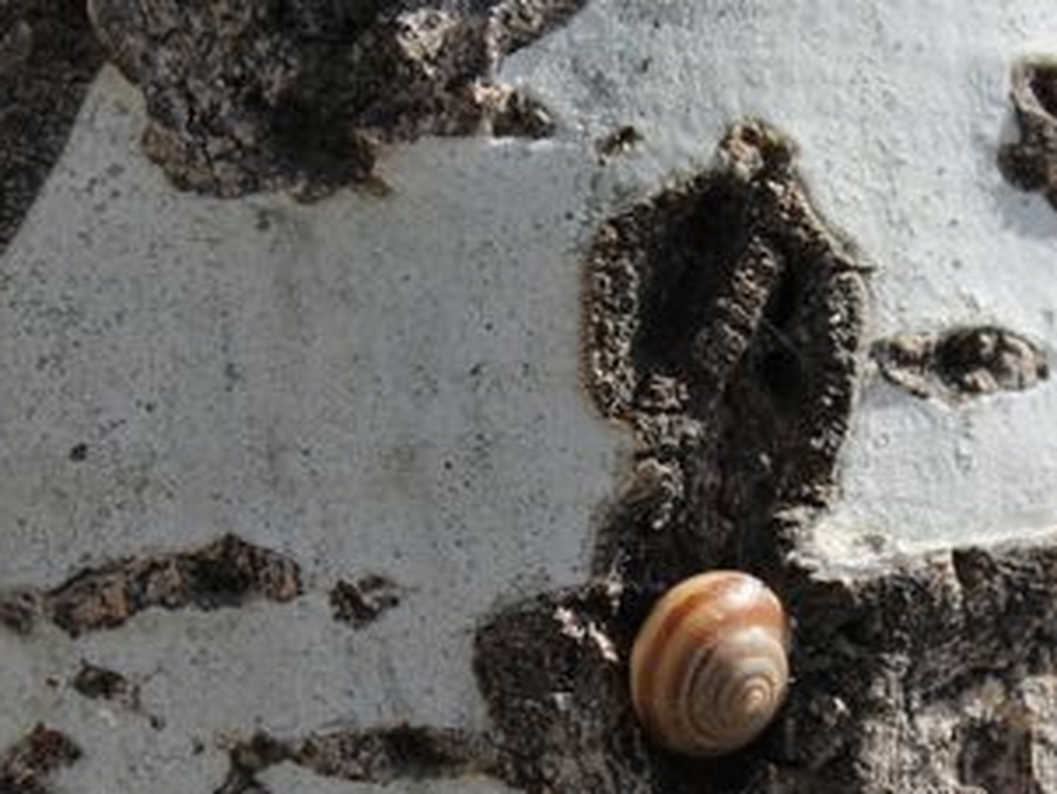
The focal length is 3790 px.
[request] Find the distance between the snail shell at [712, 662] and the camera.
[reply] 12.7 inches
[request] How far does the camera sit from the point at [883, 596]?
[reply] 13.2 inches
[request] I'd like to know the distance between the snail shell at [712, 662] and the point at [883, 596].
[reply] 0.8 inches
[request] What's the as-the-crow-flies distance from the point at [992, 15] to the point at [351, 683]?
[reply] 3.4 inches
